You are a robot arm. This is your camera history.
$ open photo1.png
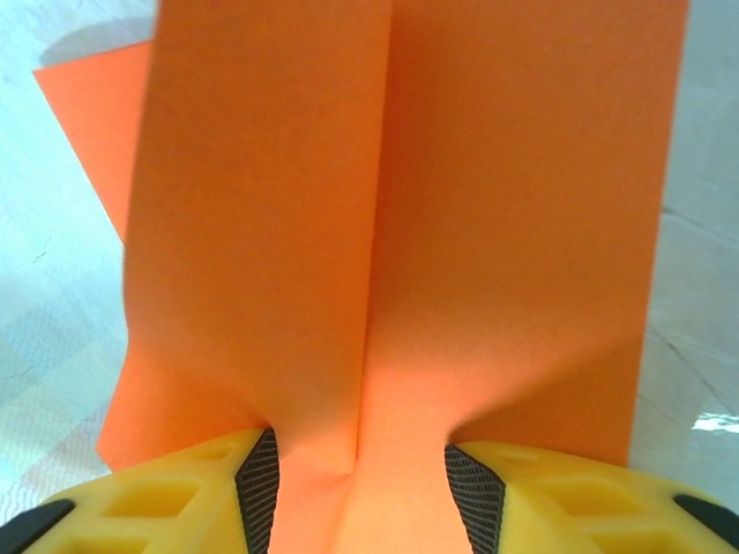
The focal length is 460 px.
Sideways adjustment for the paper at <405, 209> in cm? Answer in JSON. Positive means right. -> {"right_cm": 0.4}
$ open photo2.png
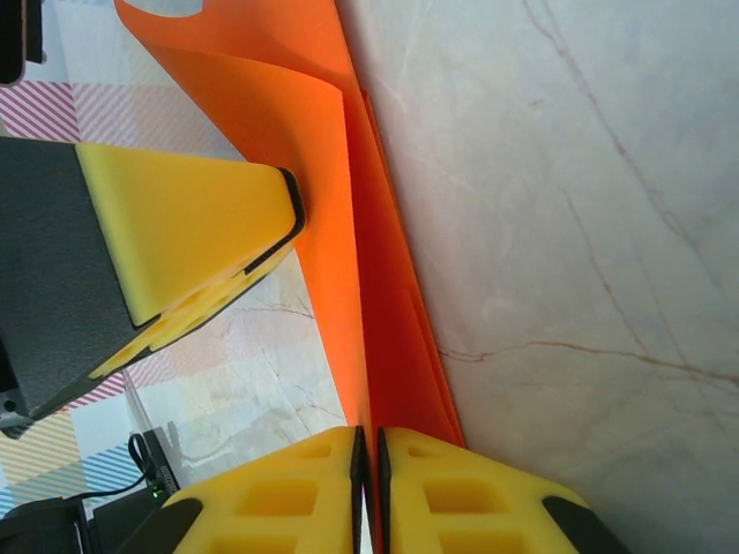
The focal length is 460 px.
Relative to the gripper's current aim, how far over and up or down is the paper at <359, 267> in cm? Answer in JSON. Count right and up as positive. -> {"right_cm": -0.2, "up_cm": 3.2}
